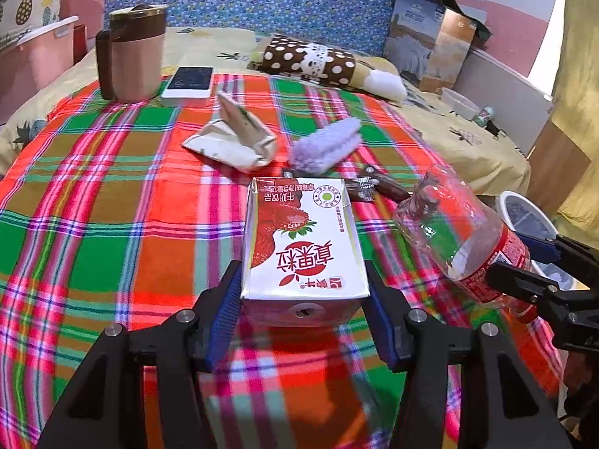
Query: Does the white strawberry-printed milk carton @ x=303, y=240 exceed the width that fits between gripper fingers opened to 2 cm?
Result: yep
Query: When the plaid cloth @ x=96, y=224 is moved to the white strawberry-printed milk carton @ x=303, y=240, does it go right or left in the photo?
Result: right
